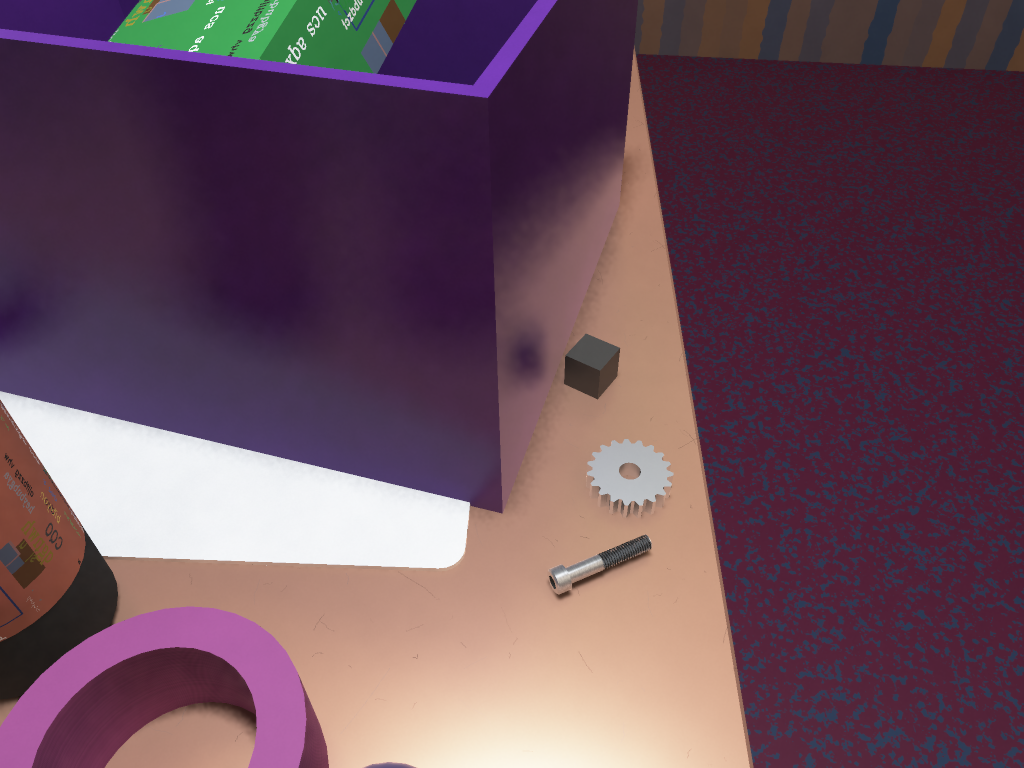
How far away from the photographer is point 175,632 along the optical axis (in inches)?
12.38

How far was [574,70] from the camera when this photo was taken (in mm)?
372

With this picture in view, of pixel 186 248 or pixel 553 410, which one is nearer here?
pixel 186 248

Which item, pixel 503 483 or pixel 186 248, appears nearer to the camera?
pixel 186 248

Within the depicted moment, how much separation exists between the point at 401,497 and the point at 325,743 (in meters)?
0.13

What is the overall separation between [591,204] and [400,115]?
23.6cm

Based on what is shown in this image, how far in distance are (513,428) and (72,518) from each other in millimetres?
198

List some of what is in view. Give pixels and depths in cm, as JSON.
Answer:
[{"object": "bolt", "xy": [595, 563], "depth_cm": 37.9}, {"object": "gear", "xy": [627, 490], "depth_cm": 40.8}]

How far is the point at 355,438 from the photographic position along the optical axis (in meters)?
0.40

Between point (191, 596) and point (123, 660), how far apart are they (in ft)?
0.24

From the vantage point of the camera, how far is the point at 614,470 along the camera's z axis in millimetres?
418

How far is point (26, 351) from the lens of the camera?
0.44 metres

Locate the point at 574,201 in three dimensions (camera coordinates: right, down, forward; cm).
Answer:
(3.4, -9.8, 43.5)

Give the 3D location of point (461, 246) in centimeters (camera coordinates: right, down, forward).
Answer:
(-1.9, -5.1, 30.2)

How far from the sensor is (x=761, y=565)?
1258mm

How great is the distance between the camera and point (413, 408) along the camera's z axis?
0.38 metres

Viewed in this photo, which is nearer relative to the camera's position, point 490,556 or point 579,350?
point 490,556

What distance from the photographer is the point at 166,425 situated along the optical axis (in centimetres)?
44.8
